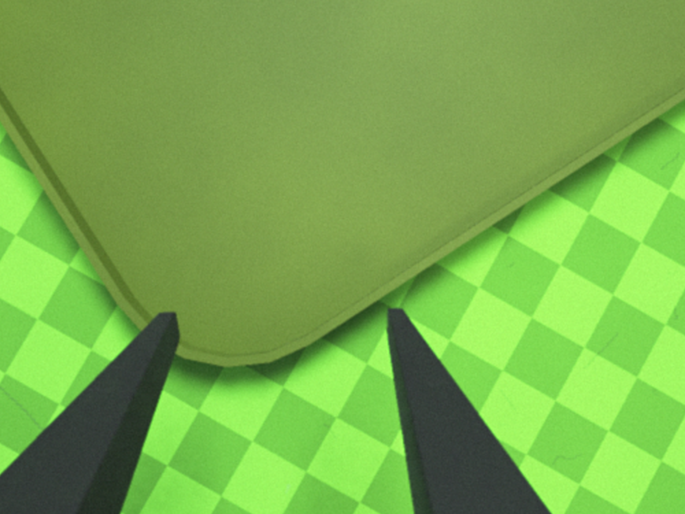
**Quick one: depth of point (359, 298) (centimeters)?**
15.9cm

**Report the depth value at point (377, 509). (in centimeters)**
15.7cm

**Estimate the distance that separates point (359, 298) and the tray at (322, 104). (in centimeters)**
5.8cm

